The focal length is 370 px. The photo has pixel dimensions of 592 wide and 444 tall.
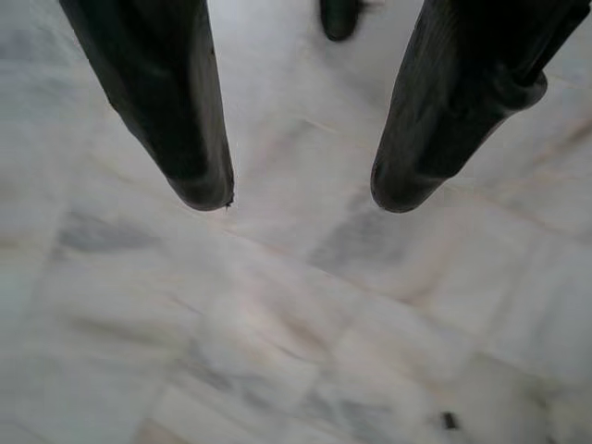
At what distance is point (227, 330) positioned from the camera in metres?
0.775

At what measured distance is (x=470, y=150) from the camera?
7.7cm

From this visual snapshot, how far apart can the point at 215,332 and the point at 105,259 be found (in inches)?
10.74

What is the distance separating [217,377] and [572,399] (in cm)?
78.9

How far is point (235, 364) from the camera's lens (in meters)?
0.796

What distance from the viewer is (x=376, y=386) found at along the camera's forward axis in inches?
31.74

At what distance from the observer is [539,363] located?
79.5 centimetres

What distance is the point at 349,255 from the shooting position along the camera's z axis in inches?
27.94

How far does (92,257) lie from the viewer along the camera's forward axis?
0.755m

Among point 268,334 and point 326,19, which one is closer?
point 326,19

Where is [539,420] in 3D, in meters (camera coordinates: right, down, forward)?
(0.554, 0.431, 0.832)

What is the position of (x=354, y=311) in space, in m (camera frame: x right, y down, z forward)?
(0.119, 0.165, 0.754)

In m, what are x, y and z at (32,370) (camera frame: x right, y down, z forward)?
(-0.583, 0.309, 0.807)

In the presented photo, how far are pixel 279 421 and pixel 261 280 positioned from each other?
13.80 inches

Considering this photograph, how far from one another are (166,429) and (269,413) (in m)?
0.247

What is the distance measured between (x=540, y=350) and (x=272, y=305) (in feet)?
1.927

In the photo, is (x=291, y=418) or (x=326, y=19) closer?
(x=326, y=19)

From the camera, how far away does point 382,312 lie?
757mm

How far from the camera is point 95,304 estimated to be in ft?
2.536

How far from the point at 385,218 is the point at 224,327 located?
0.400 meters
